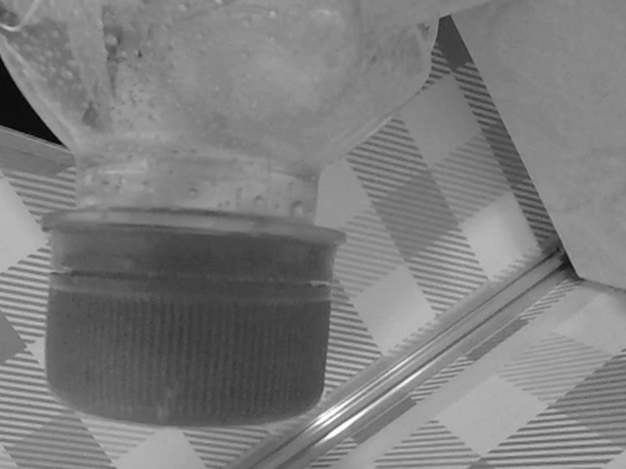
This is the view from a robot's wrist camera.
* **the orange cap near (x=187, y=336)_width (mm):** 23
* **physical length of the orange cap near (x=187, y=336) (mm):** 38
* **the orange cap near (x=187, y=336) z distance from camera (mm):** 66
